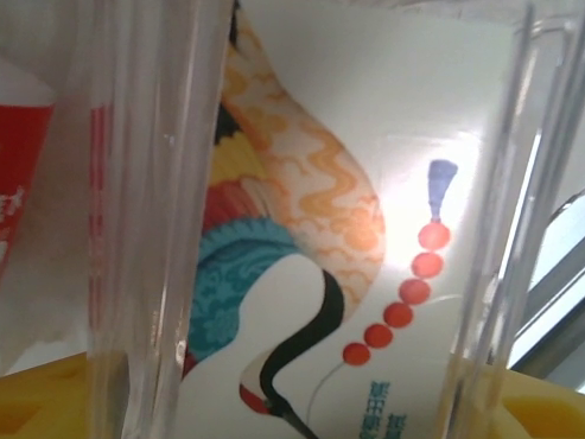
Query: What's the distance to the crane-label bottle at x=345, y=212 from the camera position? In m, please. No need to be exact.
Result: I'd say 0.07 meters.
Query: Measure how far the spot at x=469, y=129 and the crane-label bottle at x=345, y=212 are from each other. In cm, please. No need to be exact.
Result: 2 centimeters or so.
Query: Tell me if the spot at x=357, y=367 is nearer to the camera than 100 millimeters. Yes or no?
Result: yes
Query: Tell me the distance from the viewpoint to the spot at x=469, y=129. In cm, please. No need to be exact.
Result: Approximately 6 centimeters.
